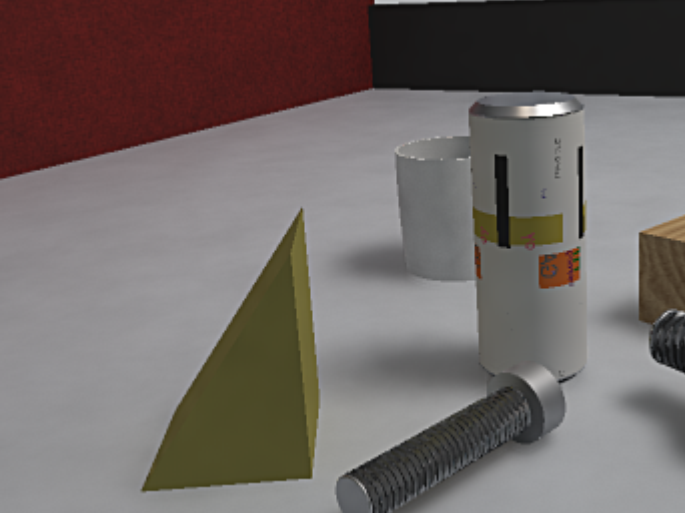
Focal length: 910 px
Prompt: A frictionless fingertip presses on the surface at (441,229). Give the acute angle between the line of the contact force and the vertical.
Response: 88 degrees

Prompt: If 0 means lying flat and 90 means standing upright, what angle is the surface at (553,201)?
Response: 90 degrees

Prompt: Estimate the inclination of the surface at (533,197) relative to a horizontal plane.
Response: 90 degrees

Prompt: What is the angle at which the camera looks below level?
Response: 18 degrees

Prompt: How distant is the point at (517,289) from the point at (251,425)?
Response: 5.3in

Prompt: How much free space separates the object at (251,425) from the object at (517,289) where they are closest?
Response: 3.2in

